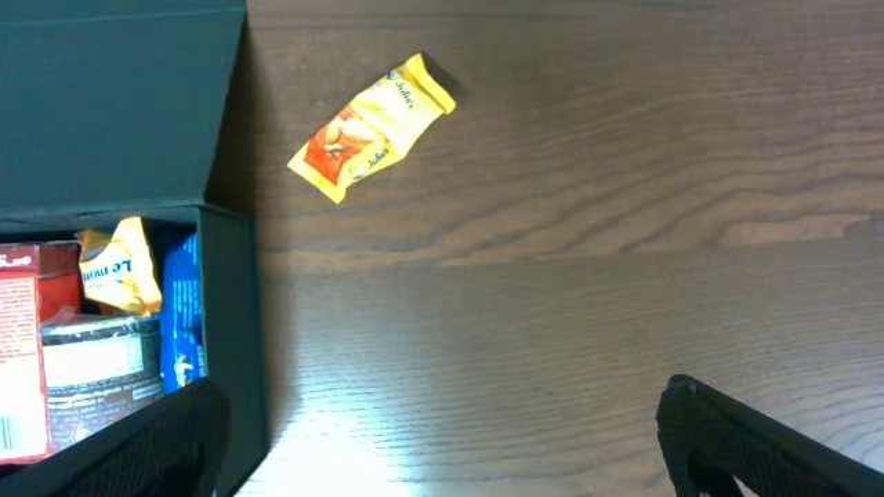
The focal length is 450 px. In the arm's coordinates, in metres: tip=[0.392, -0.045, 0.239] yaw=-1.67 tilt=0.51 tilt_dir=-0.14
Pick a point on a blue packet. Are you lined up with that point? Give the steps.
Blue packet: pixel (183, 359)
Where the gripper would land: (432, 319)
Offset right in the picture ≈ -0.164 m
Offset up in the picture ≈ -0.024 m
Picture right, in the arm's axes = (cos(yaw), sin(yaw)) = (cos(-1.67), sin(-1.67)) = (-0.099, -0.995)
Picture up, in the arm's axes = (-sin(yaw), cos(yaw)) = (0.995, -0.099)
Move = offset right · picture right + offset up · picture up = -0.164 · (-0.099, -0.995) + (-0.024) · (0.995, -0.099) = (-0.008, 0.166) m
Goal = tip + move = (0.392, -0.045) + (-0.008, 0.166) = (0.384, 0.121) m
Length of the move = √((-0.008)² + 0.166²) = 0.166 m
Lined up (within 0.02 m)? 0.166 ≥ 0.02, so no
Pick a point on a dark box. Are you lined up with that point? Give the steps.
Dark box: pixel (118, 64)
Where the gripper would land: (432, 319)
Offset right in the picture ≈ -0.231 m
Offset up in the picture ≈ 0.185 m
Picture right, in the arm's axes = (cos(yaw), sin(yaw)) = (cos(-1.67), sin(-1.67)) = (-0.099, -0.995)
Picture up, in the arm's axes = (-sin(yaw), cos(yaw)) = (0.995, -0.099)
Move = offset right · picture right + offset up · picture up = -0.231 · (-0.099, -0.995) + 0.185 · (0.995, -0.099) = (0.207, 0.212) m
Goal = tip + move = (0.392, -0.045) + (0.207, 0.212) = (0.599, 0.167) m
Length of the move = √(0.207² + 0.212²) = 0.296 m
Lined up (within 0.02 m)? 0.296 ≥ 0.02, so no
